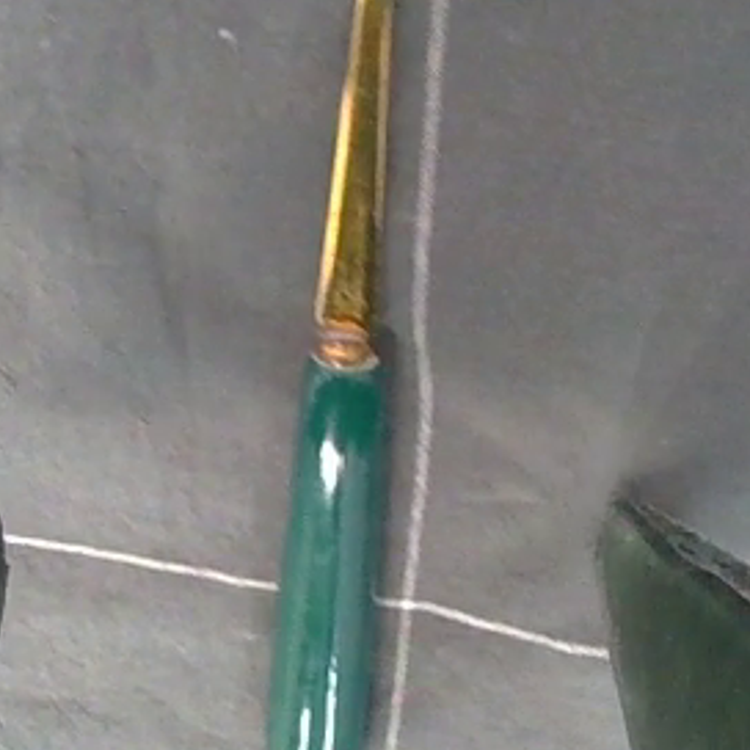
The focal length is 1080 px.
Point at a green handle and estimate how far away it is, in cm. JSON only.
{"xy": [323, 660], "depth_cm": 16.7}
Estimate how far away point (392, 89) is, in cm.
12.8
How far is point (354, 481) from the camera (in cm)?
15.2
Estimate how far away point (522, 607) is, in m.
0.161
